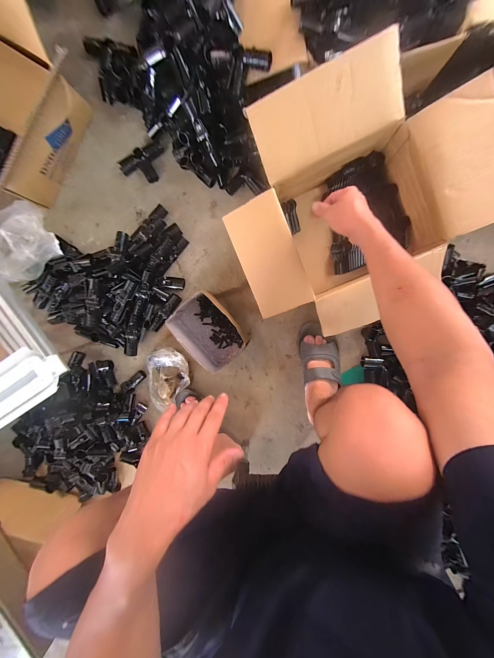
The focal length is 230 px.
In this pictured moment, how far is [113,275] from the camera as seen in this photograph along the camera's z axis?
0.640 meters

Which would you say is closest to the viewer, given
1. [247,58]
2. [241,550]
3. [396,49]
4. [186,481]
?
[186,481]

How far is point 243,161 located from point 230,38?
220mm

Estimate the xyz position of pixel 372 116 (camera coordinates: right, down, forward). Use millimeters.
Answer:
(263, -444, 487)

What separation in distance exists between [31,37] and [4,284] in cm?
55.7

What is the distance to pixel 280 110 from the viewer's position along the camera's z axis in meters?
0.464

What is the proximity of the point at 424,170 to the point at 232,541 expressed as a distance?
825mm

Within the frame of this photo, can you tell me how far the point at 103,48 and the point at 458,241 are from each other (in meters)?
1.092

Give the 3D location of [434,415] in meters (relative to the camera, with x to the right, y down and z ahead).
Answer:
(0.194, 0.089, 0.242)

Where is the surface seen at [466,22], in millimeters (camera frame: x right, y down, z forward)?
(445, -621, 472)

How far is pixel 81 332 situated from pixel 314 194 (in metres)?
0.785

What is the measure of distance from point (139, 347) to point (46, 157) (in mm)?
548

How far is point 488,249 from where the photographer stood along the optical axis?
63.9 cm

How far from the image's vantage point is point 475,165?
463 millimetres

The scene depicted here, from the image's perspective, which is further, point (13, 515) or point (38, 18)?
point (13, 515)

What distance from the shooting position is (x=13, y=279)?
26.41 inches

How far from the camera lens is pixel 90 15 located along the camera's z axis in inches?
28.47

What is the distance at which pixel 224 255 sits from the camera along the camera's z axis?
26.65 inches

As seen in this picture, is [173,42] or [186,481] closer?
[186,481]

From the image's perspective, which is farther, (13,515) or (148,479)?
(13,515)

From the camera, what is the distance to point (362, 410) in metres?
0.253

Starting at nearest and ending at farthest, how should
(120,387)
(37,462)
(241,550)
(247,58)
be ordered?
(241,550) < (247,58) < (120,387) < (37,462)

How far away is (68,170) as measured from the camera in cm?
68.0
